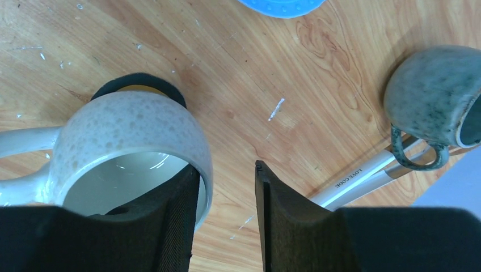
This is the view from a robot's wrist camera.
If the white mug at pixel 131,138 were dragged vertically to the bottom of the photo, would the bottom-right quarter contain it? Return JSON. Answer: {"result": "no"}
If you read the image row by row starting at the bottom edge, which of the grey-green mug at pixel 433,89 or the white mug at pixel 131,138 comes up first? Return JSON. Answer: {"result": "the white mug"}
If one person said the white mug at pixel 131,138 is left of the grey-green mug at pixel 433,89 and another said the grey-green mug at pixel 433,89 is left of the white mug at pixel 131,138, which claim would be right, the second claim or the first claim? Return JSON. Answer: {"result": "the first claim"}
Sorting by position in the frame with the highest in the image listed first, which of the white mug at pixel 131,138 or the grey-green mug at pixel 433,89 comes first? Return JSON. Answer: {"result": "the grey-green mug"}
At a constant speed, which of the white mug at pixel 131,138 or the grey-green mug at pixel 433,89 would the camera reach sooner if heading straight for it? Return JSON. Answer: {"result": "the white mug"}
